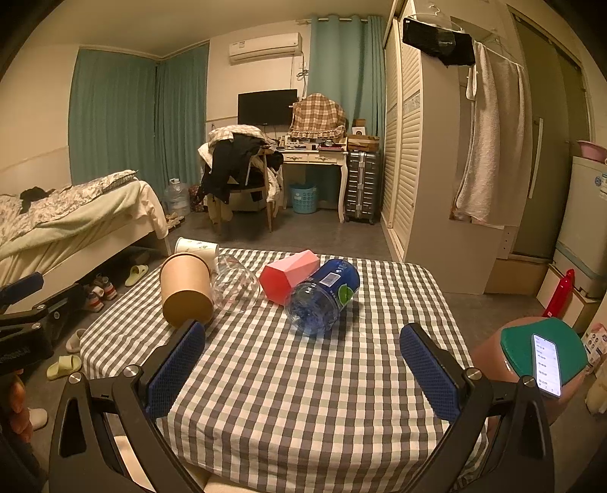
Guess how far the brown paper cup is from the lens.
269mm
